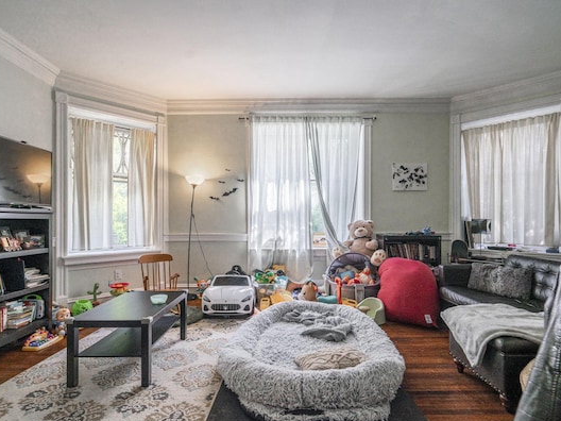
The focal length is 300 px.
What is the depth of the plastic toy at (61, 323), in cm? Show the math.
Opposite edges: (66, 307), (59, 335)
Real span ≈ 29.1 cm
Span in the image = √((66 − 59)² + (335 − 307)²) = 29 px
Depth = focal length × real span ÷ span in the image = 300 × 29.1 ÷ 29 = 301.0 cm
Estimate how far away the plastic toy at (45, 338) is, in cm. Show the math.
Opposite edges: (21, 349), (63, 331)
Real span ≈ 40.1 cm
Span in the image = √((63 − 21)² + (349 − 331)²) = 46 px
Depth = focal length × real span ÷ span in the image = 300 × 40.1 ÷ 46 = 261.5 cm
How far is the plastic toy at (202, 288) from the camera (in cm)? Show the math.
Opposite edges: (201, 279), (201, 298)
Real span ≈ 25.9 cm
Span in the image = 298 − 279 = 19 px
Depth = focal length × real span ÷ span in the image = 300 × 25.9 ÷ 19 = 408.9 cm
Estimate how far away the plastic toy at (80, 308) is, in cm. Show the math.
Opposite edges: (70, 311), (92, 302)
Real span ≈ 25.5 cm
Span in the image = √((92 − 70)² + (311 − 302)²) = 24 px
Depth = focal length × real span ÷ span in the image = 300 × 25.5 ÷ 24 = 318.8 cm
